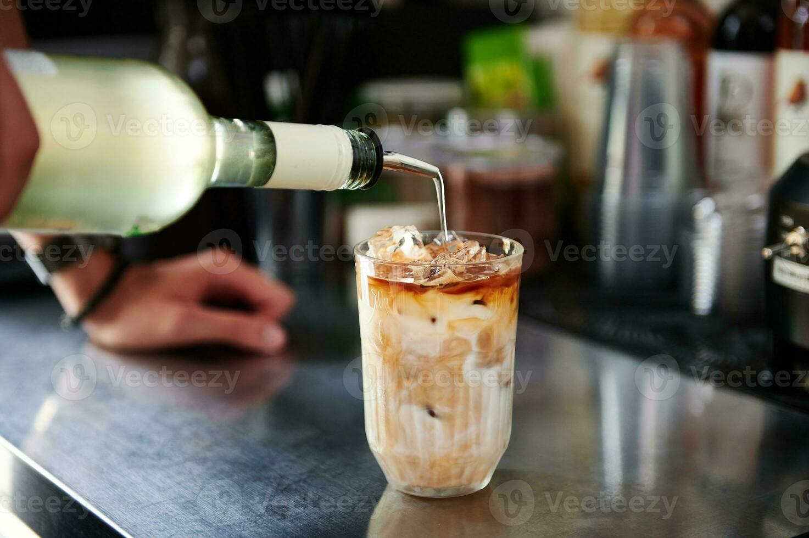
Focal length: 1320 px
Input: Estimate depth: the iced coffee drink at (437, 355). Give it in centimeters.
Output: approximately 64.9 centimeters
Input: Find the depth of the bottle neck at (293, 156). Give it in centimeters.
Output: approximately 61.9 centimeters
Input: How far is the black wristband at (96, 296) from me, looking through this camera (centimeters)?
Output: approximately 87.5 centimeters
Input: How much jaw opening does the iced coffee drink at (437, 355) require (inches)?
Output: approximately 2.9 inches
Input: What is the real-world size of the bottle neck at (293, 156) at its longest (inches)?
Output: approximately 3.1 inches
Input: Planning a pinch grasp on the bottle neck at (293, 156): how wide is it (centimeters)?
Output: approximately 3.0 centimeters
